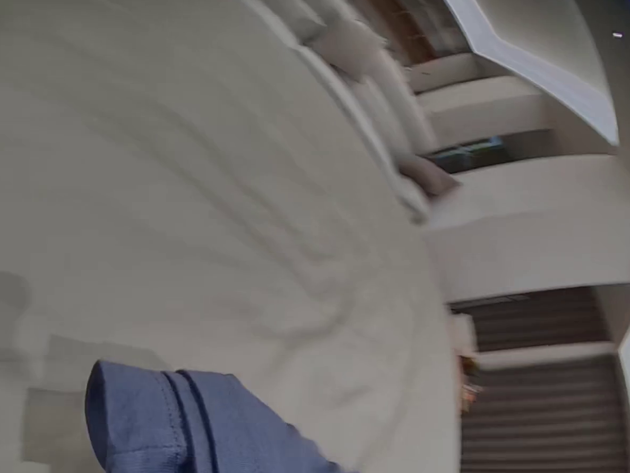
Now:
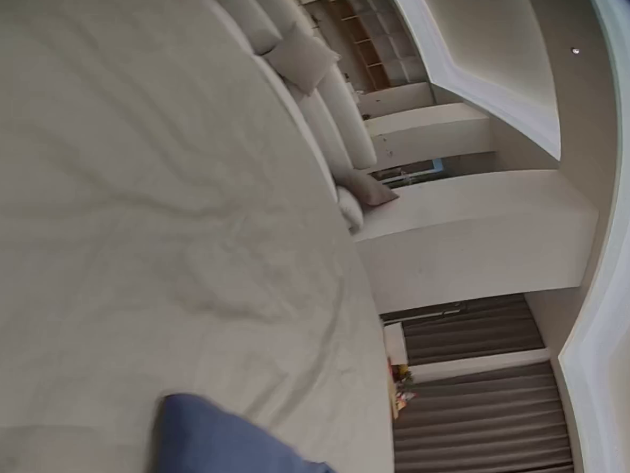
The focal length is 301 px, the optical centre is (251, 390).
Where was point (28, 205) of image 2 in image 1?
[214, 355]
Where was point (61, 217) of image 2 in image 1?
[234, 357]
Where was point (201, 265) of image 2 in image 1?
[313, 354]
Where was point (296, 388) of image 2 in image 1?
[373, 421]
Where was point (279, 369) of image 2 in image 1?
[362, 411]
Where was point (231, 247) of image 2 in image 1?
[330, 326]
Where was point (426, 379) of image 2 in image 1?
[493, 367]
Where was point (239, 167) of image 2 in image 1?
[327, 239]
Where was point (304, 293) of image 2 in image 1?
[381, 334]
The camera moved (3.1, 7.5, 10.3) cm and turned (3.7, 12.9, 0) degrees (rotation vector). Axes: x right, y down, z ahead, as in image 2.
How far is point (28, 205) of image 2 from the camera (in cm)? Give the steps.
Match in image 1: (214, 355)
Lens distortion: too large to triangulate
Depth ≈ 9.7 cm
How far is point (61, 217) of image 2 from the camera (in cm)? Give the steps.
Match in image 1: (234, 357)
Lens distortion: too large to triangulate
Depth ≈ 11.3 cm
